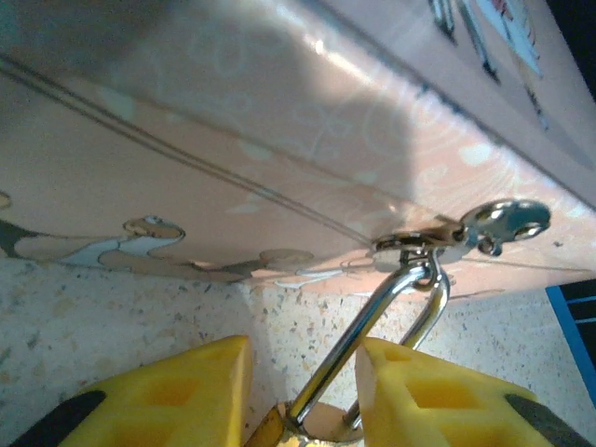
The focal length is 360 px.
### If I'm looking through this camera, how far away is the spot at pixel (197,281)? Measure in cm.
10.5

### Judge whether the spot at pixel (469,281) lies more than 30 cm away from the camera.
No

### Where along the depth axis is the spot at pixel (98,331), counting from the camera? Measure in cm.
8.5

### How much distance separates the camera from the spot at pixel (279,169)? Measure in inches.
1.9

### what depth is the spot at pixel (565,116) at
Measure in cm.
9.1

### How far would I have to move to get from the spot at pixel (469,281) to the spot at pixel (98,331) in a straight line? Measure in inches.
4.5

